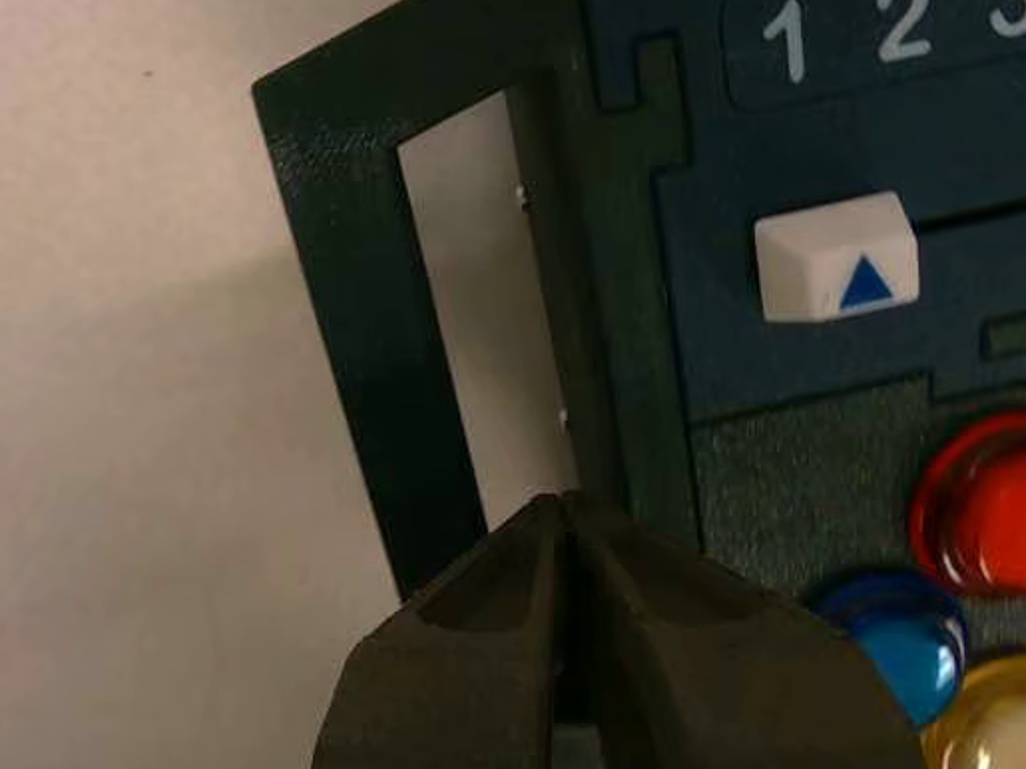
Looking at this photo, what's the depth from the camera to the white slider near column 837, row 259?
10.7 cm
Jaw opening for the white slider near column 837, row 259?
2.0 cm
